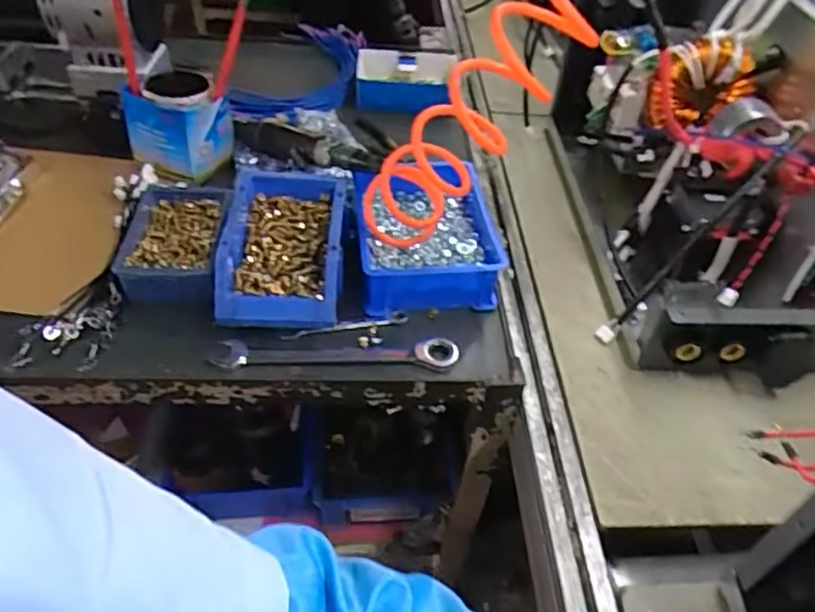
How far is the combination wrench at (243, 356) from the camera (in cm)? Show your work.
Edges: (207, 359), (459, 359)
True size parallel to the image plane ≈ 24.3 cm
Size in the image = 459 - 207 = 252 px
Focal length ≈ 610 px
Distance from the camera = focal length * true size / size in the image = 610 * 24.3 / 252 = 58.8 cm
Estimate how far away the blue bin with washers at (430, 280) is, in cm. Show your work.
Edges: (359, 253), (506, 253)
True size parallel to the image plane ≈ 16.3 cm
Size in the image = 506 - 359 = 147 px
Distance from the camera = focal length * true size / size in the image = 610 * 16.3 / 147 = 67.6 cm
